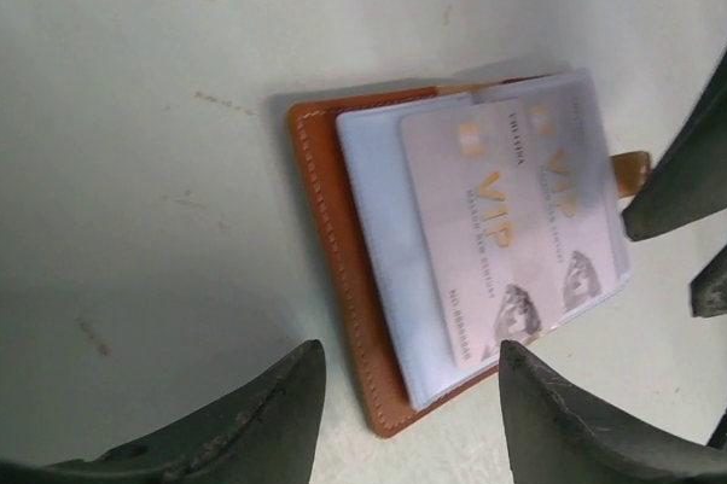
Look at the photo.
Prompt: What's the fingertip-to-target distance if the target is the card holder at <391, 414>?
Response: 1.1in

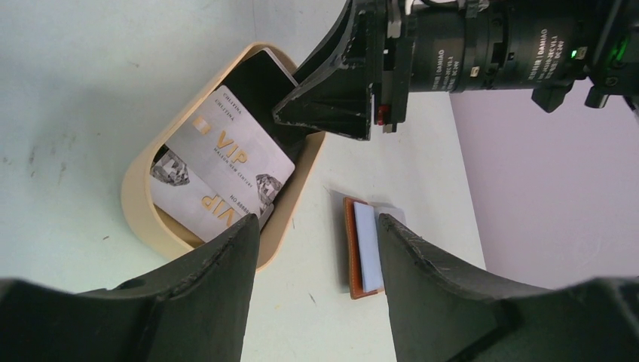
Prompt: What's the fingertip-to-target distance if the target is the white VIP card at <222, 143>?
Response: 4.3in

